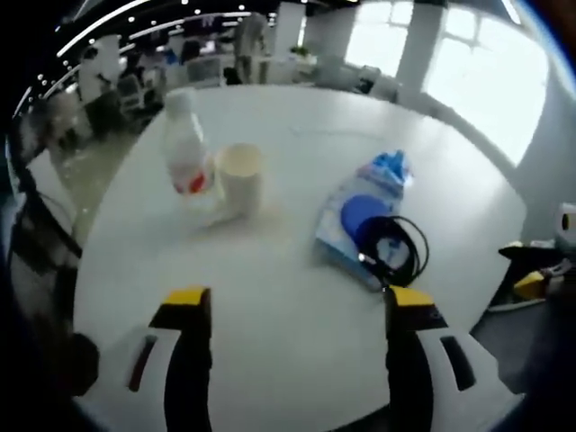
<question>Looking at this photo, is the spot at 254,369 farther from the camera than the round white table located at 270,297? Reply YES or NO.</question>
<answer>NO.</answer>
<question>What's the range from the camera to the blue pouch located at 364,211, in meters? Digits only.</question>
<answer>0.287</answer>
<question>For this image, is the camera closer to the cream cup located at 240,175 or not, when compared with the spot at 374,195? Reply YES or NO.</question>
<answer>YES.</answer>
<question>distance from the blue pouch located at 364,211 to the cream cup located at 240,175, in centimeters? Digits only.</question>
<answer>19.3</answer>
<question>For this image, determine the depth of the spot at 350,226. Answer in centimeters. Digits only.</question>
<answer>26.4</answer>
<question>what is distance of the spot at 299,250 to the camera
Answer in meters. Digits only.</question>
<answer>0.242</answer>
